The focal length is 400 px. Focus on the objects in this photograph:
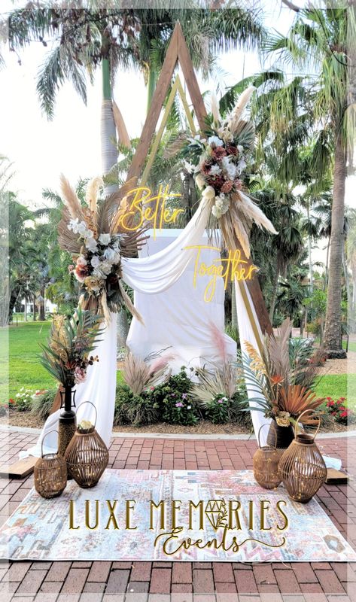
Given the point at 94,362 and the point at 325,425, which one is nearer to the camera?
the point at 94,362

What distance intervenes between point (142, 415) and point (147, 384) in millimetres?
584

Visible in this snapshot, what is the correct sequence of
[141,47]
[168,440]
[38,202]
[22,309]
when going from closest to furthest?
1. [168,440]
2. [141,47]
3. [38,202]
4. [22,309]

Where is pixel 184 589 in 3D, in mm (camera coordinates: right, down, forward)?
(38, 1618, 2244)

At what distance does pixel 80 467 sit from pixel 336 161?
8936 mm

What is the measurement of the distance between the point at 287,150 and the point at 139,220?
681 cm

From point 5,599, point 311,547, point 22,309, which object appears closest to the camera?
point 5,599

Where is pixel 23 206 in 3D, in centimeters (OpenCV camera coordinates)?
(-851, -521, 2208)

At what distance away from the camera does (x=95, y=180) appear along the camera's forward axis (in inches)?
143

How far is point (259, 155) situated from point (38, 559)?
8.42m

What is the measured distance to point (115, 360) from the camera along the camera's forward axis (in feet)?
12.9

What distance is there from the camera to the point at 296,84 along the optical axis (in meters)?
8.38

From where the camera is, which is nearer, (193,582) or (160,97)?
(193,582)

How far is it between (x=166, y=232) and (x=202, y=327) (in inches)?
67.5

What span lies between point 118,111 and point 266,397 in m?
11.3

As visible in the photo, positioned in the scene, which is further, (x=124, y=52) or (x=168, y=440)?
(x=124, y=52)

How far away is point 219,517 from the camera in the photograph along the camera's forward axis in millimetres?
2902

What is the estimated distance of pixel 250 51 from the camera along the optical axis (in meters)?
11.6

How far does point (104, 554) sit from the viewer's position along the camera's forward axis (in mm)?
2523

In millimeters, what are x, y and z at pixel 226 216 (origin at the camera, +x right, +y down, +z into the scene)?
(463, -801, 3787)

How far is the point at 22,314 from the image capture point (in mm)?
42469

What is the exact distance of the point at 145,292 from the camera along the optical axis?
13.0ft

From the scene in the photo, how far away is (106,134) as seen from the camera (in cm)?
1059
